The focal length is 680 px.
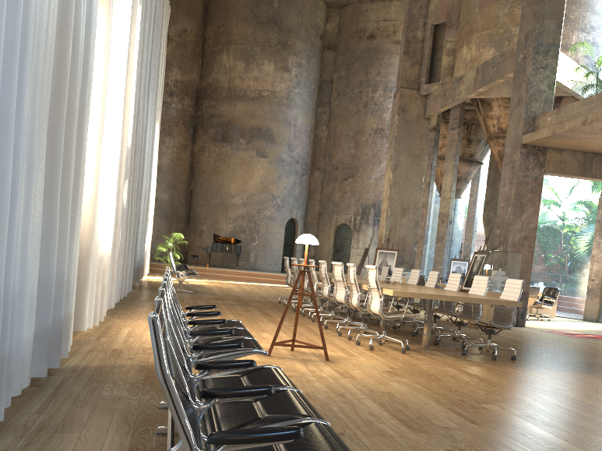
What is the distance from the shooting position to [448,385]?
20.4 ft

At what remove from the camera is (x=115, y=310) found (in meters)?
9.93

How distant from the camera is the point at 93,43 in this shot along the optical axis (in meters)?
5.62

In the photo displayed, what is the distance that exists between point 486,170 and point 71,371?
53.9 metres

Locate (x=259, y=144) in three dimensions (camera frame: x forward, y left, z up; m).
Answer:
(27.44, 1.64, 3.14)

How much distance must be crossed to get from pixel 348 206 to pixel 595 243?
10811 mm

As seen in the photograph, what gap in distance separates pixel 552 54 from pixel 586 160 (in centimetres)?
234

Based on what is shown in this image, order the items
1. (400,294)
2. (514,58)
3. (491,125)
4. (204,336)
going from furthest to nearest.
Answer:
(491,125) > (514,58) > (400,294) > (204,336)

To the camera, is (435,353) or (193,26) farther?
(193,26)

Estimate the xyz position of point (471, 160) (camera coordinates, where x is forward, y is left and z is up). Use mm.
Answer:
(23909, -5767, 2140)

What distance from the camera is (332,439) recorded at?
7.59 ft

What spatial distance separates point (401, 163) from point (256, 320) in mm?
12303

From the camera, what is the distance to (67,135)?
15.7ft

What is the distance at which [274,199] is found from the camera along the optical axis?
2762cm

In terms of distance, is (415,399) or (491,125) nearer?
(415,399)

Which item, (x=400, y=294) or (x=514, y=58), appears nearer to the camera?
(x=400, y=294)

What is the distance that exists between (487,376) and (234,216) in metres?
20.9

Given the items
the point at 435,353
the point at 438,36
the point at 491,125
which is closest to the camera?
the point at 435,353

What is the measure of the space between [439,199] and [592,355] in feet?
68.6

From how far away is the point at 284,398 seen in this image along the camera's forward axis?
9.61 ft

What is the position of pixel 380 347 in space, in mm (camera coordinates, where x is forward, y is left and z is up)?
(8648, -1013, -1547)

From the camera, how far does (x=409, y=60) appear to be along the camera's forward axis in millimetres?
21931

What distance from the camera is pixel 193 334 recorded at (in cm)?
423
